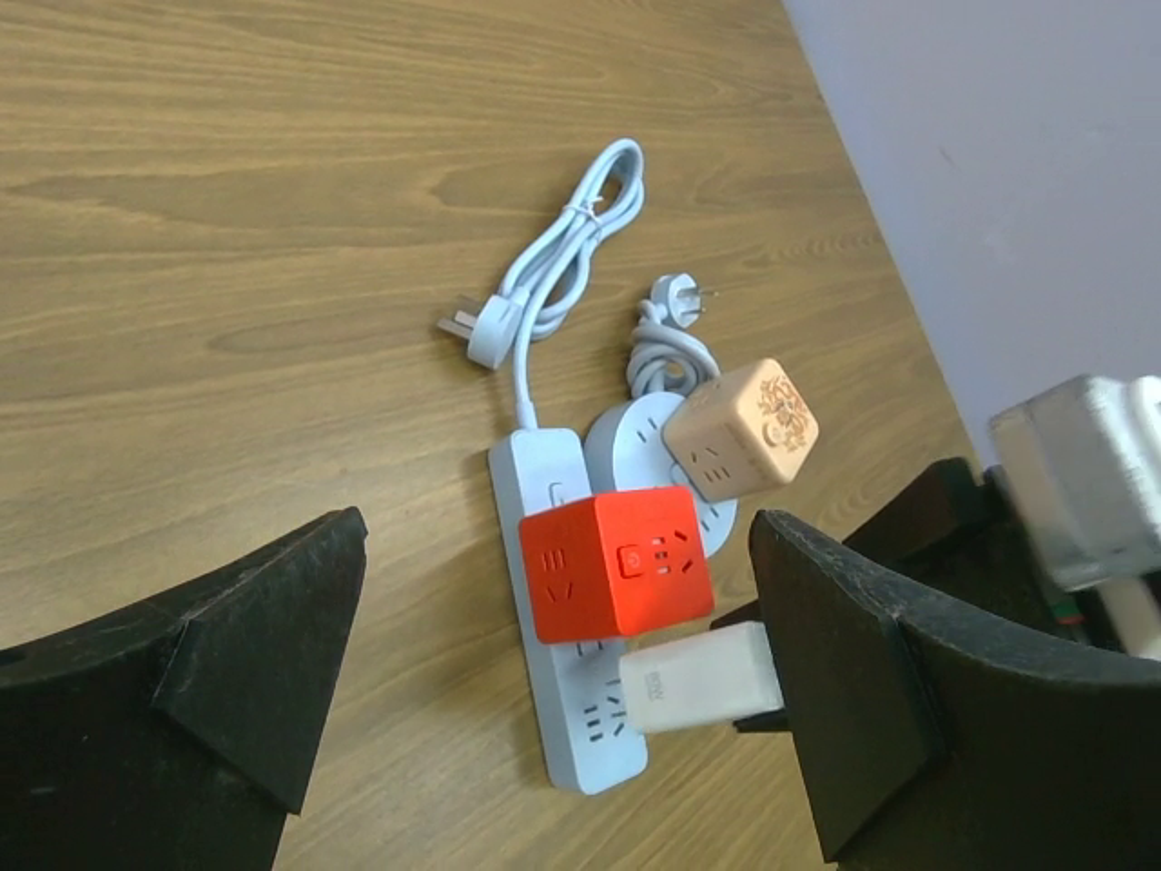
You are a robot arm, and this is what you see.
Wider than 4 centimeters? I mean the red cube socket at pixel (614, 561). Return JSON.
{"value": true}
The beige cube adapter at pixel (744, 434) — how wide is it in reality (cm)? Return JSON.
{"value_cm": 7.6}
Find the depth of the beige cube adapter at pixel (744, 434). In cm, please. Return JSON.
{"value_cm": 36.6}
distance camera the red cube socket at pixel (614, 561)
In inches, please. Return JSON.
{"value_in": 11.3}
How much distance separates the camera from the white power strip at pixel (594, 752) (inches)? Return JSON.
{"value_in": 12.8}
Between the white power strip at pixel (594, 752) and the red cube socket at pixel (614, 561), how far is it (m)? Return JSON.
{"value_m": 0.101}
